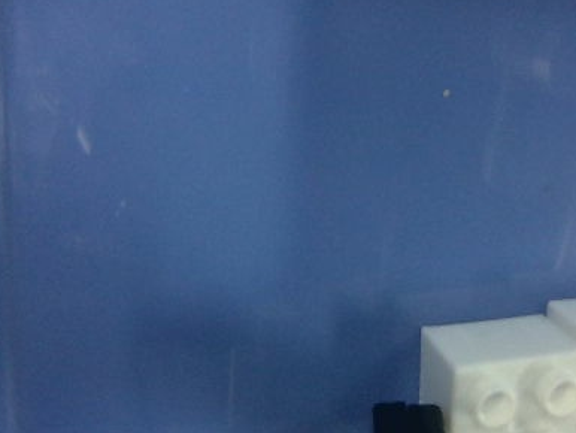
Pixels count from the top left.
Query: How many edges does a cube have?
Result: Twelve edges
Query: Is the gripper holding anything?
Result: No, nothing is plainly held; only a small black part, possibly a gripper tip, shows at the bottom edge near a white block.
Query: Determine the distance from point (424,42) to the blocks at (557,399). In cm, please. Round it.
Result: 8 cm
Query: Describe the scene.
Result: A plain blue surface with some light scuffs and faint shadows fills most of the view. In the lower right corner are white toy-style building bricks, cut off by the frame. A small black object pokes in at the bottom edge beside them.
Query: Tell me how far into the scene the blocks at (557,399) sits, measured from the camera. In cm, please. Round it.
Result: 15 cm
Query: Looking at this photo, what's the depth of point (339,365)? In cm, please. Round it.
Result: 16 cm
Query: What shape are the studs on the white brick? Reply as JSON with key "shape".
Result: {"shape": "round, with hollow centres"}
